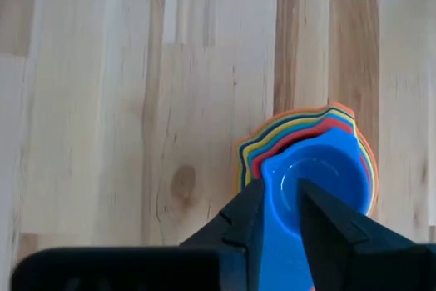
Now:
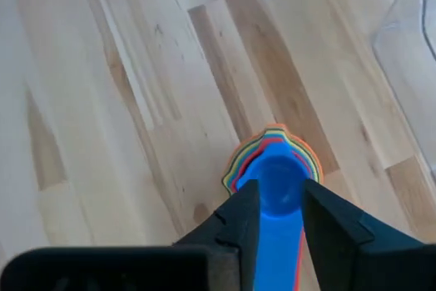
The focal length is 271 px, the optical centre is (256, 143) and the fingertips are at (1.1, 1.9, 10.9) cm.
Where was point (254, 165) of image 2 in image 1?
[298, 148]
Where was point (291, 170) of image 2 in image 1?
[345, 176]
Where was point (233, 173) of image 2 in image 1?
[263, 145]
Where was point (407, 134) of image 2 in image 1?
out of view
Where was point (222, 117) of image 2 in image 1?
[264, 71]
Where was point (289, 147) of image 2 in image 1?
[357, 144]
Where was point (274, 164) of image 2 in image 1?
[327, 158]
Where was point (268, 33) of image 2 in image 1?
out of view
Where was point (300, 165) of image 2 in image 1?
[361, 175]
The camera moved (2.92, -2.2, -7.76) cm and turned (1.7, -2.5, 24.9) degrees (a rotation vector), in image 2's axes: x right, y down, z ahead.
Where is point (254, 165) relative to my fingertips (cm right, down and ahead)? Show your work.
Same point in image 1: (298, 148)
Lens distortion: small
With the camera's turn undone = (298, 148) rotated by (-1.7, 2.5, -24.9) degrees = (310, 135)
Parallax in x = 310 − 254 = 56 px
Pixels from centre = 310 − 256 = 54 px
Depth = (focal length × move right − pixels from centre × move ahead) / parallax = (271 × 2.92 − 54 × (-7.76)) / 56 = (791.32 − (-419.04)) / 56 = 1210.36 / 56 = 21.6 cm
Right of the camera = (x − centre x) × depth / focal length = (254 − 256) × 21.6 / 271 = -0.2 cm
Down from the camera = (y − centre y) × depth / focal length = (165 − 143) × 21.6 / 271 = 1.8 cm
From the fingertips = (right, down, depth) − fingertips = (-0.2, 1.8, 21.6) − (1.1, 1.9, 10.9) = (-1.3, -0.1, 10.7) cm
Between the fingers? no
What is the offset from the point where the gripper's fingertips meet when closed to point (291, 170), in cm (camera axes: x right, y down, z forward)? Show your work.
Same point in image 1: (345, 176)
Lens distortion: small
With the camera's turn undone = (345, 176) rotated by (-1.7, 2.5, -24.9) degrees = (366, 141)
Parallax in x = 366 − 291 = 75 px
Pixels from centre = 366 − 256 = 110 px
Depth = (focal length × move right − pixels from centre × move ahead) / parallax = (271 × 2.92 − 110 × (-7.76)) / 75 = (791.32 − (-853.6)) / 75 = 1644.92 / 75 = 21.9 cm
Right of the camera = (x − centre x) × depth / focal length = (291 − 256) × 21.9 / 271 = 2.8 cm
Down from the camera = (y − centre y) × depth / focal length = (170 − 143) × 21.9 / 271 = 2.2 cm
From the fingertips = (right, down, depth) − fingertips = (2.8, 2.2, 21.9) − (1.1, 1.9, 10.9) = (1.7, 0.3, 11.0) cm
Between the fingers? no
